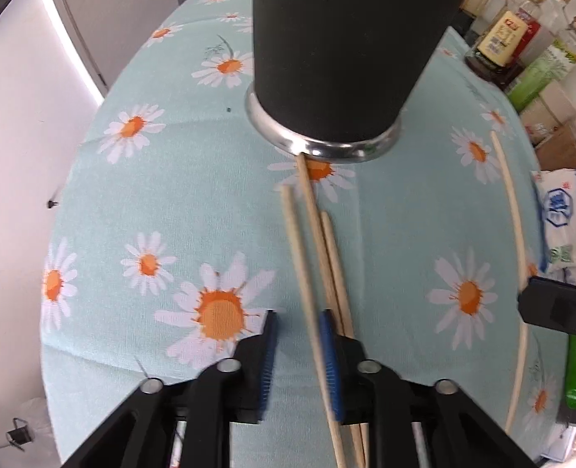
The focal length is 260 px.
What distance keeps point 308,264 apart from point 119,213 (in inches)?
4.98

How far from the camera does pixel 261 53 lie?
117 mm

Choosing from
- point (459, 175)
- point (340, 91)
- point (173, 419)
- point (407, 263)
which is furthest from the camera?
point (459, 175)

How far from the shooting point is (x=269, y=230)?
143 mm

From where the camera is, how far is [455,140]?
0.177m

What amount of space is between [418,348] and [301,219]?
103 millimetres

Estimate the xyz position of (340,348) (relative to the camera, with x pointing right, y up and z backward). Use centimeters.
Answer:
(1.9, -4.2, -8.7)

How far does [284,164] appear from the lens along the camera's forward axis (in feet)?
0.515

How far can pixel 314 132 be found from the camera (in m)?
0.148

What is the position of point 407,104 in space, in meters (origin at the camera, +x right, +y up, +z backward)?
(0.102, 0.116, -0.186)

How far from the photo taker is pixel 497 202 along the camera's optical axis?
16.1cm

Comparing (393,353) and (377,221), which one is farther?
(377,221)

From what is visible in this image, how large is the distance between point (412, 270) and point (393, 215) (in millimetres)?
36

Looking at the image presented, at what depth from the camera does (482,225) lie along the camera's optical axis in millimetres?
153

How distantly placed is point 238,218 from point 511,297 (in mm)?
207

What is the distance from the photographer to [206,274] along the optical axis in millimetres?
133

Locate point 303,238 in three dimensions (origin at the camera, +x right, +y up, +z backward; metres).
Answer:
(0.008, -0.002, -0.142)

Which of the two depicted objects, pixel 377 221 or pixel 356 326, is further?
pixel 377 221

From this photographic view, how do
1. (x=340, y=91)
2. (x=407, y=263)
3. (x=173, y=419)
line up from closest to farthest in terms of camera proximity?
(x=173, y=419), (x=340, y=91), (x=407, y=263)

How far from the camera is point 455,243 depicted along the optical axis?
0.481ft

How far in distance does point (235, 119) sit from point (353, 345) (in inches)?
6.31

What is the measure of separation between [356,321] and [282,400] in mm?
59
